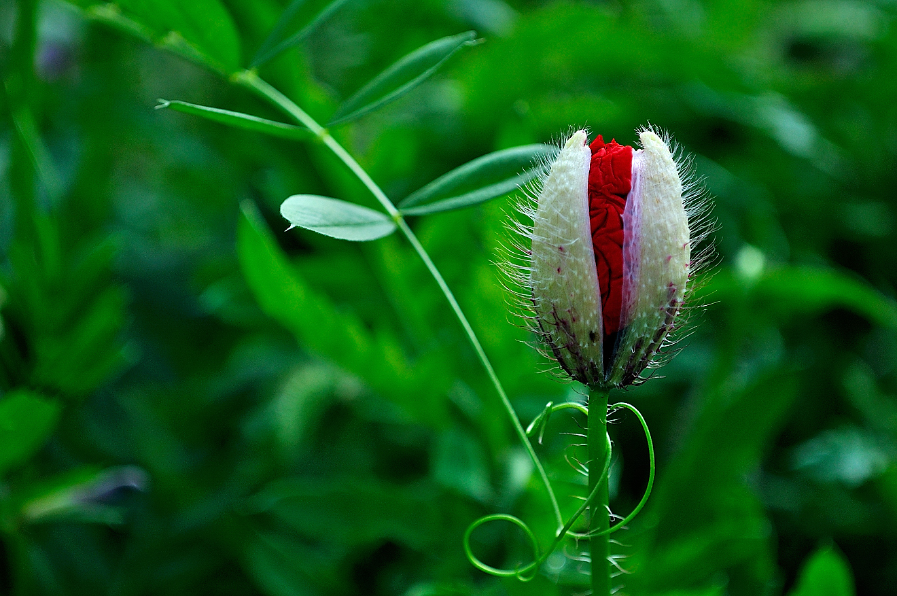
The curled tendril at (566,528) or the spot at (427,512), farther from camera? spot at (427,512)
The spot at (225,43) or the red petal, farther from camera? spot at (225,43)
what depth is the spot at (579,163) at
Measure in inches. 3.4
Is the spot at (656,273) less than 2 in away from where the picture was taken? no
Say the depth of the poppy bud at (611,256). Measure in inches. 3.4
how far between the poppy bud at (611,256) and the curled tendril at (566,528)
Measure in inches. 0.9
